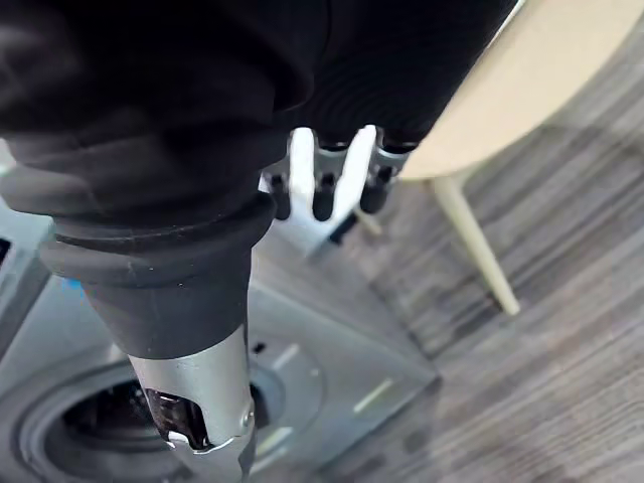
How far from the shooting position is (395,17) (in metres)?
0.064

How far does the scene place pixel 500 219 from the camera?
0.682 metres

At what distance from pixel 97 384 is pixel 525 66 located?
0.546m

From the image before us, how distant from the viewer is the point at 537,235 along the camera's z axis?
61.5 centimetres

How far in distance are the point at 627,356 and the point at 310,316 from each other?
49.1cm

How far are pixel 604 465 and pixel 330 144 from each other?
62.0 centimetres

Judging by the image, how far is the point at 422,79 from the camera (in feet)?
0.258

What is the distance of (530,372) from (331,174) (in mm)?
590

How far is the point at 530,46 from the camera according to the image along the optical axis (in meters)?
0.304

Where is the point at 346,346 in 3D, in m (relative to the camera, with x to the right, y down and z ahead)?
(0.046, 0.135, 0.438)

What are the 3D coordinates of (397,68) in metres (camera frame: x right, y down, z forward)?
(0.020, -0.045, 0.075)

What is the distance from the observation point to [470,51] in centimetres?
7.4

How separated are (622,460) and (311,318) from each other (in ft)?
1.593

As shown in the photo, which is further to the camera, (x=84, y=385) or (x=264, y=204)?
(x=84, y=385)

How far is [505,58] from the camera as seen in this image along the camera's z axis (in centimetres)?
32.0

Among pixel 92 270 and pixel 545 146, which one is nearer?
pixel 92 270

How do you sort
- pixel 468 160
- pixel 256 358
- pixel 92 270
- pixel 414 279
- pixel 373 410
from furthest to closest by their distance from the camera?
1. pixel 414 279
2. pixel 373 410
3. pixel 256 358
4. pixel 468 160
5. pixel 92 270

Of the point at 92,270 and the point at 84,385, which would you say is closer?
the point at 92,270

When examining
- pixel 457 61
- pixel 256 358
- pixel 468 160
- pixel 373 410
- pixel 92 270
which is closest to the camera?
pixel 92 270

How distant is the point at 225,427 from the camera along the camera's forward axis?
81mm

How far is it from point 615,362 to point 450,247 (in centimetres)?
35.9

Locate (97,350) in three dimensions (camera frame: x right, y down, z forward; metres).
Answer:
(-0.212, 0.096, 0.295)

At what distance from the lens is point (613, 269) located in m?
0.510
